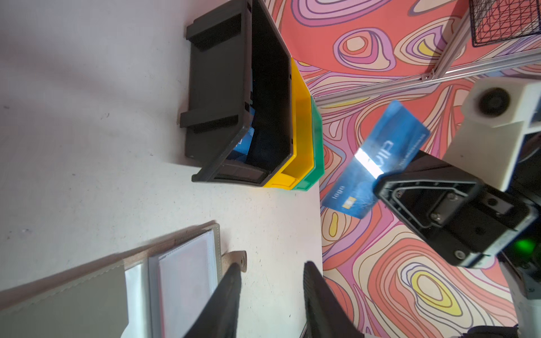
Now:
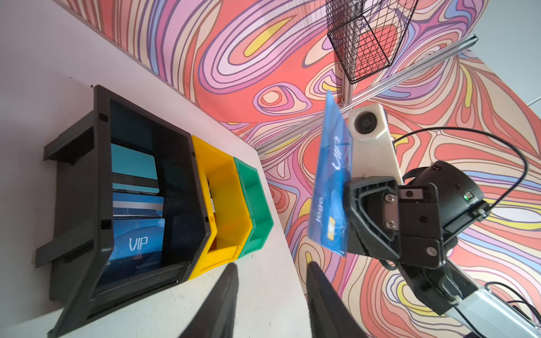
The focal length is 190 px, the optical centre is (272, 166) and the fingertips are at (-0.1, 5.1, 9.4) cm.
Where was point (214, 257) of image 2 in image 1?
[280, 178]
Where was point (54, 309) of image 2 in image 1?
[186, 164]
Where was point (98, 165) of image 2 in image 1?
[244, 51]
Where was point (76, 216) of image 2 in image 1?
[214, 94]
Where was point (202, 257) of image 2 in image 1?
[278, 172]
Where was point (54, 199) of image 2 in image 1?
[189, 77]
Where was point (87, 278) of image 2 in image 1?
[228, 145]
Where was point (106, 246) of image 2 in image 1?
[245, 125]
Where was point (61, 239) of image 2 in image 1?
[199, 111]
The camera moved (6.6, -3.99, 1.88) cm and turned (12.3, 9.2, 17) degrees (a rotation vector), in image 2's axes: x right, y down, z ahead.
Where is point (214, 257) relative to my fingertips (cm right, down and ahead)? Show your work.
Same point in image 1: (280, 178)
Lens distortion: small
Without the rotation = (280, 178) rotated by (-12.3, -9.2, -17) degrees = (259, 221)
Parallax in x = 259 − 214 = 45 px
Pixels from centre = 259 − 272 = -13 px
Depth = (focal length × move right − pixels from centre × move ahead) / parallax = (190 × 6.6 − (-13) × 1.88) / 45 = (1254 − (-24.44)) / 45 = 1278.44 / 45 = 28.4 cm
Right of the camera ≈ -8.7 cm
Down from the camera ≈ 12.8 cm
From the fingertips = (right, down, depth) − fingertips = (-8.7, 12.8, 28.4) − (-0.1, 5.1, 9.4) = (-8.6, 7.7, 19.0) cm
Between the fingers? no
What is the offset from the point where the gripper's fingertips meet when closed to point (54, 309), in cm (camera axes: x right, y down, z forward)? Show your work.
Same point in image 1: (186, 164)
Lens distortion: small
Without the rotation = (186, 164) rotated by (-12.3, -9.2, -17) degrees = (152, 241)
Parallax in x = 152 − 54 = 98 px
Pixels from centre = 152 − 272 = -120 px
Depth = (focal length × move right − pixels from centre × move ahead) / parallax = (190 × 6.6 − (-120) × 1.88) / 98 = (1254 − (-225.6)) / 98 = 1479.6 / 98 = 15.1 cm
Right of the camera ≈ -17.4 cm
Down from the camera ≈ 10.7 cm
From the fingertips = (right, down, depth) − fingertips = (-17.4, 10.7, 15.1) − (-0.1, 5.1, 9.4) = (-17.3, 5.6, 5.7) cm
Between the fingers? no
